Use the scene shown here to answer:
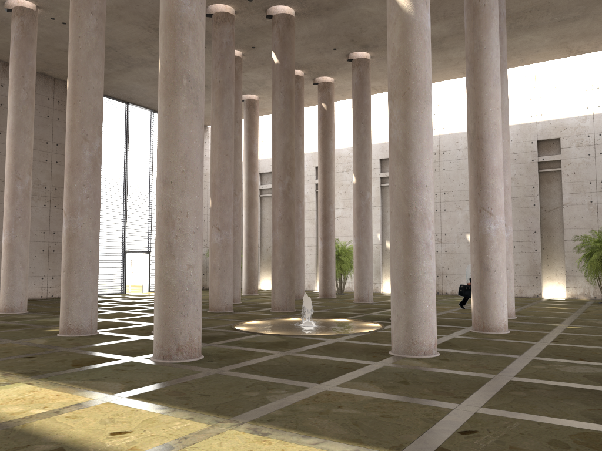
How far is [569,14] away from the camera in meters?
18.7

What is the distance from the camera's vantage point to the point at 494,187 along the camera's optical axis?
12228mm

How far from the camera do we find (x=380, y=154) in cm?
2873

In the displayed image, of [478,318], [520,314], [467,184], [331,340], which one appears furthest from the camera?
[467,184]

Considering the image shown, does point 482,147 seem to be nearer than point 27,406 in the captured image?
No

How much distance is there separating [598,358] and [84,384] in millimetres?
8136

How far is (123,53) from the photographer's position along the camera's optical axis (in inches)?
868

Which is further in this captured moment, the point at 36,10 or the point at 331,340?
the point at 36,10

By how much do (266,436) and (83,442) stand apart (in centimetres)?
164

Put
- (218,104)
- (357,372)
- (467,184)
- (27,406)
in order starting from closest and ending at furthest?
(27,406)
(357,372)
(218,104)
(467,184)

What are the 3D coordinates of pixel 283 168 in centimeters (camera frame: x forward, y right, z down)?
(1770, -59, -195)

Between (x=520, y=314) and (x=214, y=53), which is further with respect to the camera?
(x=214, y=53)

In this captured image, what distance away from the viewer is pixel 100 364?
8.31 m

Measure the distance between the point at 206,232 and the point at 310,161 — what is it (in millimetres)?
8150

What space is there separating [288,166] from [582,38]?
13079mm

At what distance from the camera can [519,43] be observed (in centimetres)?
2108

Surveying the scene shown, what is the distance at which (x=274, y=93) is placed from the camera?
59.1 ft

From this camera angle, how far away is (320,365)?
8233 millimetres

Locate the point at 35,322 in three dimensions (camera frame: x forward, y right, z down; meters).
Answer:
(14.44, -7.35, 2.68)

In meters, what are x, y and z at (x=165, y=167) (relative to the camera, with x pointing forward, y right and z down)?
(8.80, -2.29, -0.98)

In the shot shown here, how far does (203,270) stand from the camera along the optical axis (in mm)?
32929

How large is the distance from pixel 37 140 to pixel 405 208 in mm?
20773

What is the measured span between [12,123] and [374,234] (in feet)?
59.6
